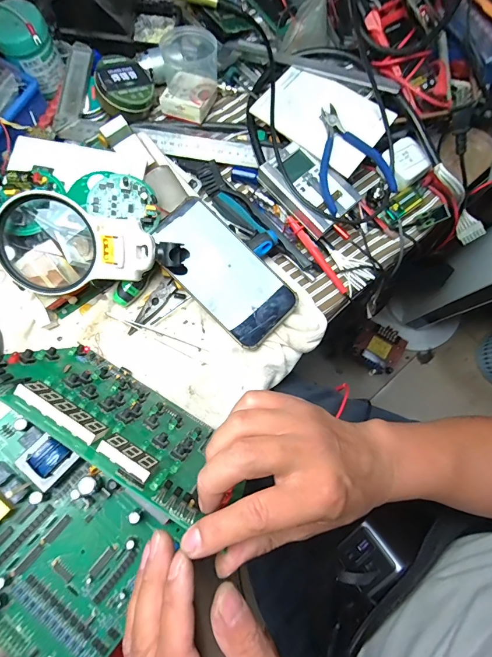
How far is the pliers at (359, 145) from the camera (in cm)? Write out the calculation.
Edge pixels: (332, 105), (332, 216)
Real span across the view ≈ 12.5 cm
Span in the image = 216 - 105 = 111 px
Focal length ≈ 350 px
Distance = focal length · real span / span in the image = 350 · 12.5 / 111 = 39.4 cm
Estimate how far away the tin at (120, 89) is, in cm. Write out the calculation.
Edge pixels: (94, 86), (154, 86)
Real span across the view ≈ 7.3 cm
Span in the image = 154 - 94 = 60 px
Distance = focal length · real span / span in the image = 350 · 7.3 / 60 = 42.6 cm
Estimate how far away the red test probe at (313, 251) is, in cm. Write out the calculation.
Edge pixels: (288, 216), (348, 296)
Real span across the view ≈ 11.5 cm
Span in the image = √((348 - 288)² + (296 - 216)²) = 100 px
Distance = focal length · real span / span in the image = 350 · 11.5 / 100 = 40.2 cm
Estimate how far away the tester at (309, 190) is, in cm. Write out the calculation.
Edge pixels: (264, 163), (330, 229)
Real span across the view ≈ 10.8 cm
Span in the image = √((330 - 264)² + (229 - 163)²) = 93 px
Distance = focal length · real span / span in the image = 350 · 10.8 / 93 = 40.6 cm
